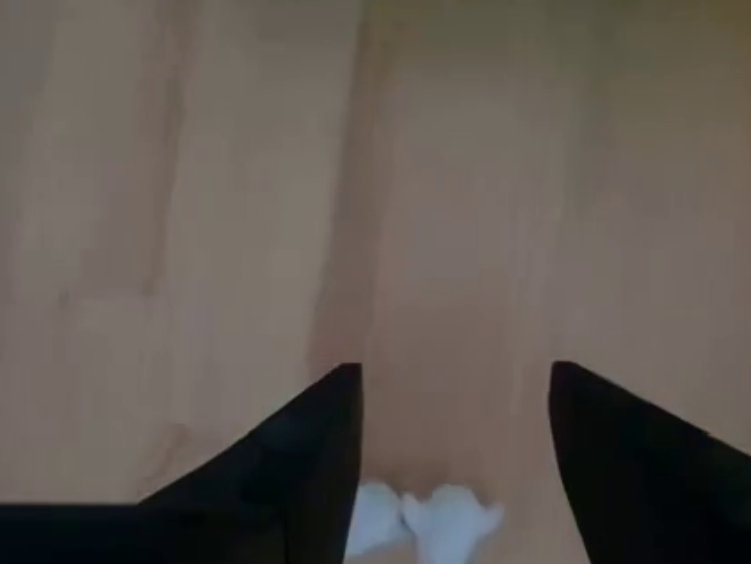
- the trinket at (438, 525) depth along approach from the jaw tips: 17 mm
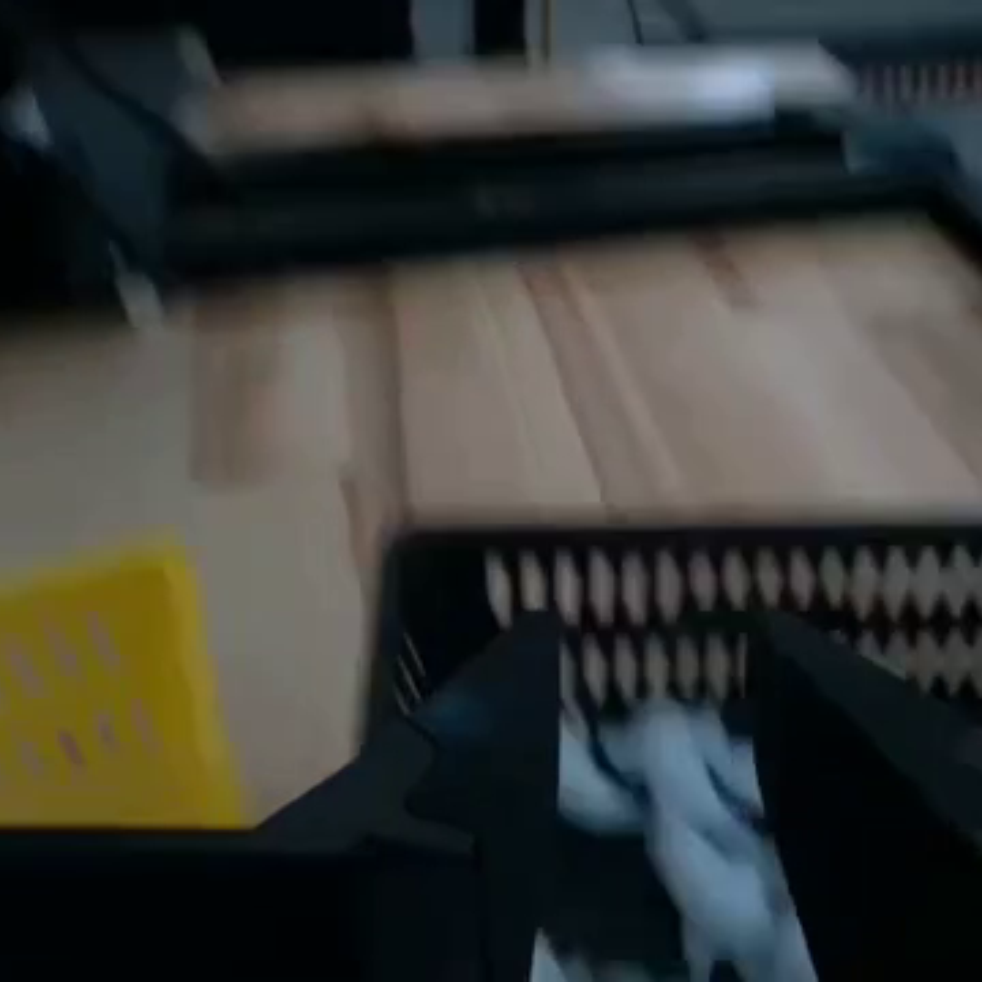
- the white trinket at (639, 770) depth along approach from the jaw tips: 58 mm
